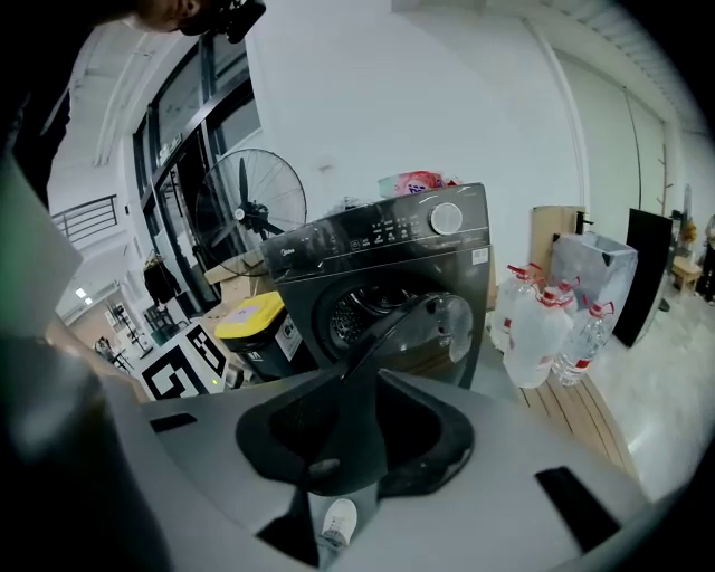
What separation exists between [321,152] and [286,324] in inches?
41.58

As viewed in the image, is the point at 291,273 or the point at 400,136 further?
the point at 400,136

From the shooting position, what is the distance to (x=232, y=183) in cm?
130.9

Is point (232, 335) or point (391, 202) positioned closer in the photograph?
point (391, 202)

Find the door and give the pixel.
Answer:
(430,323)

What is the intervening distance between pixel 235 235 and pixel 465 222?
204.3 centimetres

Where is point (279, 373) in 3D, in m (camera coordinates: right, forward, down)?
(-0.423, 0.801, 0.461)

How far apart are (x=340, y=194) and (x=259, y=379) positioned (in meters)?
1.26

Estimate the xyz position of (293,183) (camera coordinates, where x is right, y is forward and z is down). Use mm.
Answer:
(-362, 812, -573)

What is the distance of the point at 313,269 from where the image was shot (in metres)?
0.42

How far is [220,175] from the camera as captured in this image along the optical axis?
1.28m

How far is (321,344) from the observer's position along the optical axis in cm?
56.1

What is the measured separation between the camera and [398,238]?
13.22 inches

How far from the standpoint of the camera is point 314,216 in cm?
109.0

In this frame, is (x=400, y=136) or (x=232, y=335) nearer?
(x=232, y=335)

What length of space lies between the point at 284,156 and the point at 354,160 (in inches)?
19.43

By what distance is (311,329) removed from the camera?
53.4 cm

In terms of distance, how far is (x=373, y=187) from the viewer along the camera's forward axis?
0.95 metres
